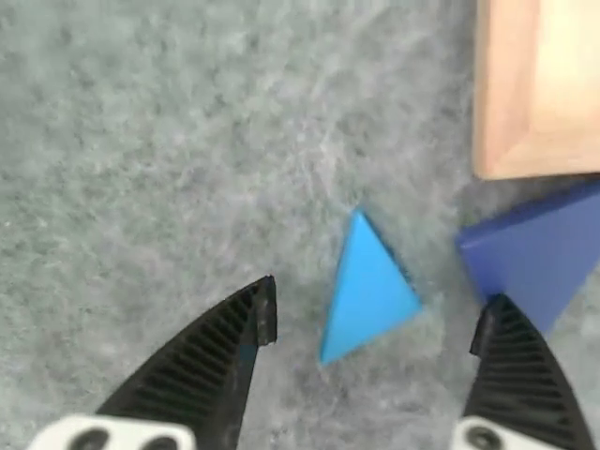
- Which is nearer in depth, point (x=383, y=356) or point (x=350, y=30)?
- Point (x=350, y=30)
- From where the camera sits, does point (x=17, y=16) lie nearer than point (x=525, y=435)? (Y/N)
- N
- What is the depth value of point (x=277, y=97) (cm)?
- 11 cm
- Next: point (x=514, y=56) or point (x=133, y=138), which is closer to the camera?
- Point (x=514, y=56)
